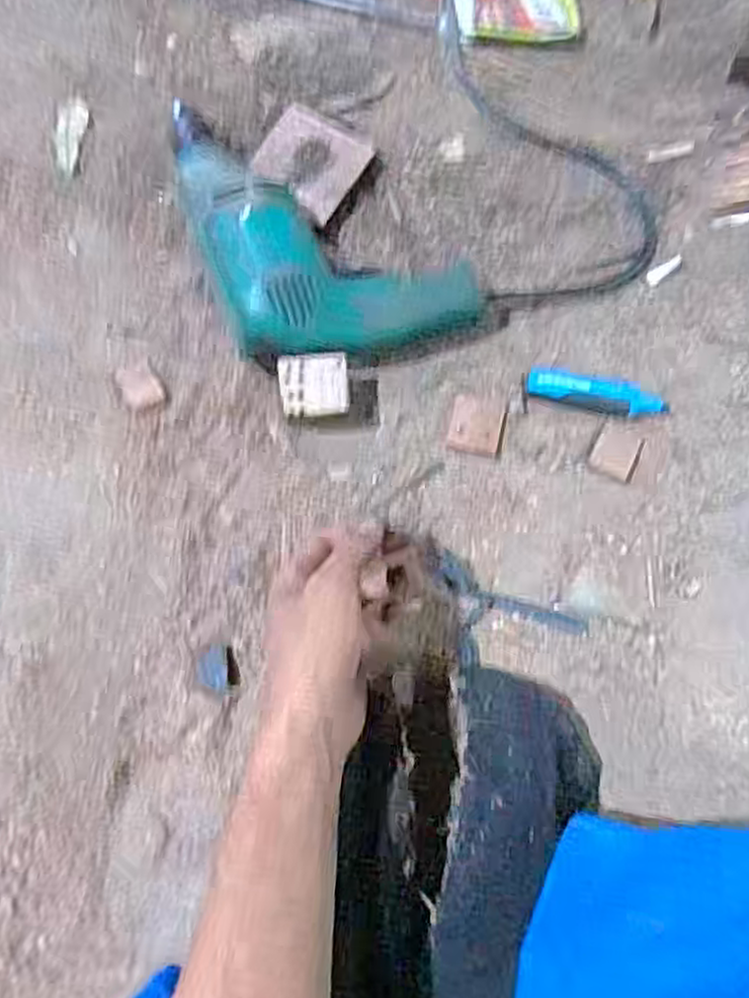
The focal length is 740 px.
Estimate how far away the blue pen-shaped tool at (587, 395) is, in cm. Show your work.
Edge pixels: (524, 380), (668, 408)
True span across the view ≈ 10.5 cm
Apparent span = √((668 - 524)² + (408 - 380)²) = 147 px
Distance = focal length × true span / apparent span = 740 × 10.5 / 147 = 52.9 cm
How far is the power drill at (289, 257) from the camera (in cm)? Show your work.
Edge pixels: (174, 138), (484, 313)
True span across the view ≈ 25.9 cm
Apparent span = √((484 - 174)² + (313 - 138)²) = 356 px
Distance = focal length × true span / apparent span = 740 × 25.9 / 356 = 53.8 cm
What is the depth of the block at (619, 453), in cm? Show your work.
Edge pixels: (628, 428), (607, 477)
True span across the view ≈ 3.7 cm
Apparent span = √((628 - 607)² + (477 - 428)²) = 53 px
Distance = focal length × true span / apparent span = 740 × 3.7 / 53 = 51.7 cm
